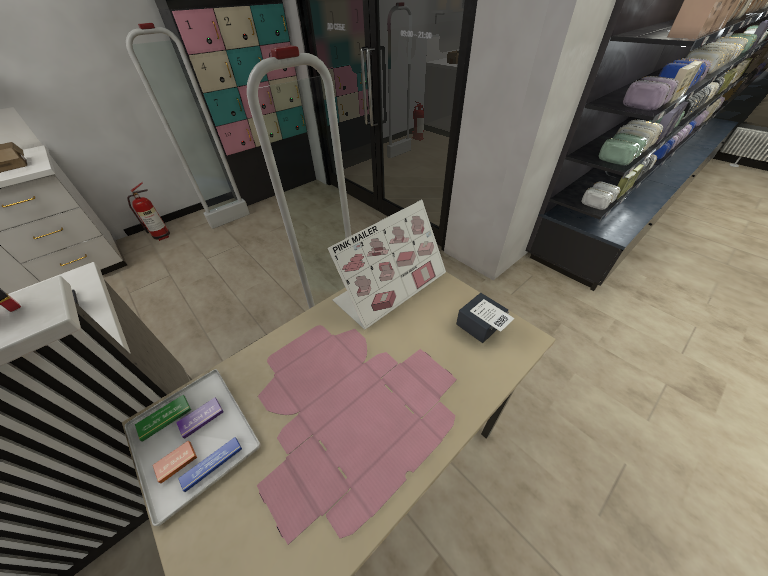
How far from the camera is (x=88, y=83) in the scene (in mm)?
2363

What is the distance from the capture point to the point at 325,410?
85.4 centimetres

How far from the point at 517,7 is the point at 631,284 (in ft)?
6.597

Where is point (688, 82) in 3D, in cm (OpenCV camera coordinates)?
(177.9, -120.0, 181.3)

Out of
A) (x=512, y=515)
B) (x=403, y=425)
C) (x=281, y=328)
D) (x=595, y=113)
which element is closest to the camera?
(x=403, y=425)

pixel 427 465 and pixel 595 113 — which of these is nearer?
pixel 427 465

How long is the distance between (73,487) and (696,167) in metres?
4.595

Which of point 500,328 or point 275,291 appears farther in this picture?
point 275,291

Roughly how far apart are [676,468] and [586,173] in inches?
81.16

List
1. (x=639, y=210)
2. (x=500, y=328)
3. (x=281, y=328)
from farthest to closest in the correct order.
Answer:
(x=639, y=210), (x=281, y=328), (x=500, y=328)

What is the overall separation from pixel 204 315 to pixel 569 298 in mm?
2668

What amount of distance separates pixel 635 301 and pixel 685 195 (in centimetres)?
202.1

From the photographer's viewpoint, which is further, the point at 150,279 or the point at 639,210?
the point at 150,279

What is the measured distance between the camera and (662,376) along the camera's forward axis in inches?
71.44

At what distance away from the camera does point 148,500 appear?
27.96 inches

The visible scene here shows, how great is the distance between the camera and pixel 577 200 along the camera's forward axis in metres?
2.198

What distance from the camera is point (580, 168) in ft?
7.695

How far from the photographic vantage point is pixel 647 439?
1.572 metres

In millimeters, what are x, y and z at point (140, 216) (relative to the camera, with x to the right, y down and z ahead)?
(-2187, -642, 2788)

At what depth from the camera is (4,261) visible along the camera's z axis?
2.135 m

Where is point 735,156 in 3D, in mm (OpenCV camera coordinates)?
(4237, -1585, 3741)

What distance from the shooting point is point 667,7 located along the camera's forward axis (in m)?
1.893

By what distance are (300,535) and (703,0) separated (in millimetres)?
2498
